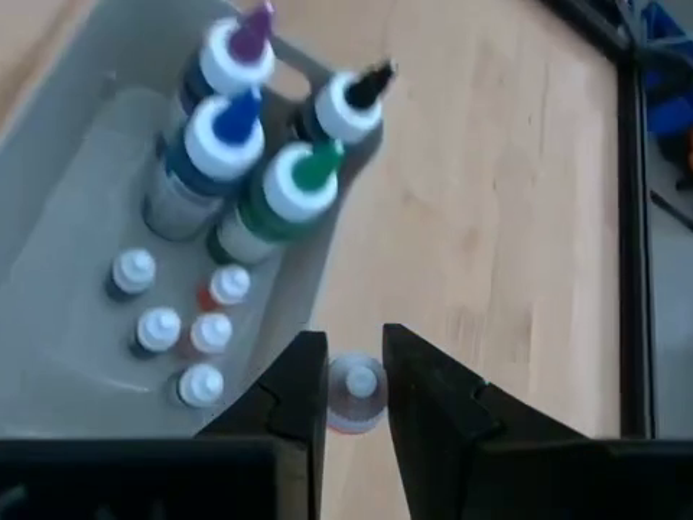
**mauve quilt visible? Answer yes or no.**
no

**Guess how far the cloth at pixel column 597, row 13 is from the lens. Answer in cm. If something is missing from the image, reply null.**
null

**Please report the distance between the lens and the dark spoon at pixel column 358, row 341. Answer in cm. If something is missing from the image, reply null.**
null

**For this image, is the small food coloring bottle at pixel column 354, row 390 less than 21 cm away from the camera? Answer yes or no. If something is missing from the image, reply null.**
yes

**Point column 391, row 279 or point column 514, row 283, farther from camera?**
point column 514, row 283

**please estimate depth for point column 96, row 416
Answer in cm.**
20.5 cm

